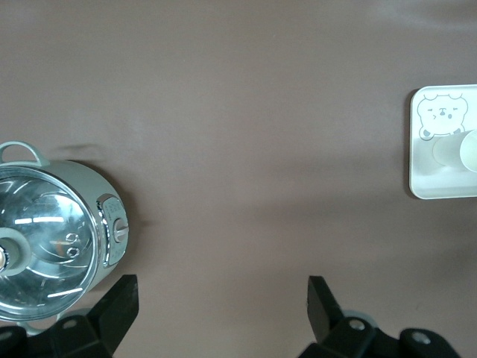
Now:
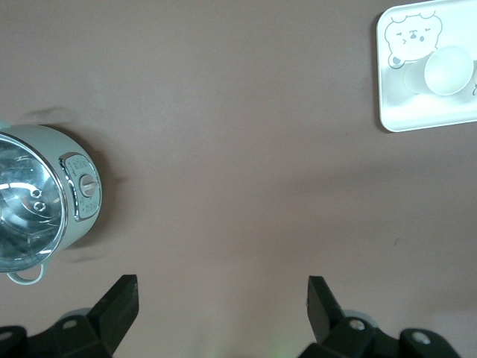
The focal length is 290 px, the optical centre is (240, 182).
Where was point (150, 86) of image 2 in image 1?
[191, 133]
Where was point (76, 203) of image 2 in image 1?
[108, 249]
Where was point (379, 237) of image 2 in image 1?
[401, 300]
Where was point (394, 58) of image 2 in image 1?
[425, 131]
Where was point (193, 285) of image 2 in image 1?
[209, 339]
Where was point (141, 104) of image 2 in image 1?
[179, 149]
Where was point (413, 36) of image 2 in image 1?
[442, 113]
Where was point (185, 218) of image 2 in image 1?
[209, 268]
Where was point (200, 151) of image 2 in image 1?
[233, 201]
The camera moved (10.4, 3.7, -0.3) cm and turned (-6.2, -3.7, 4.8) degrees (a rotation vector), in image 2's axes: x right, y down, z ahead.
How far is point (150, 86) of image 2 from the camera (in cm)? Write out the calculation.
In image 1: (191, 133)
Lens distortion: small
With the camera's turn undone = (191, 133) rotated by (6.2, 3.7, -4.8) degrees = (204, 104)
Parallax in x = 204 - 150 = 54 px
Pixels from centre = 204 - 240 = -36 px
Depth = (focal length × move right - pixels from centre × move ahead) / parallax = (290 × 10.4 - (-36) × (-0.3)) / 54 = (3016 - 10.8) / 54 = 3005.2 / 54 = 55.7 cm
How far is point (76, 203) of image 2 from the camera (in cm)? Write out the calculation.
In image 1: (108, 249)
Lens distortion: small
With the camera's turn undone = (108, 249) rotated by (6.2, 3.7, -4.8) degrees = (137, 225)
Parallax in x = 137 - 76 = 61 px
Pixels from centre = 137 - 240 = -103 px
Depth = (focal length × move right - pixels from centre × move ahead) / parallax = (290 × 10.4 - (-103) × (-0.3)) / 61 = (3016 - 30.9) / 61 = 2985.1 / 61 = 48.9 cm
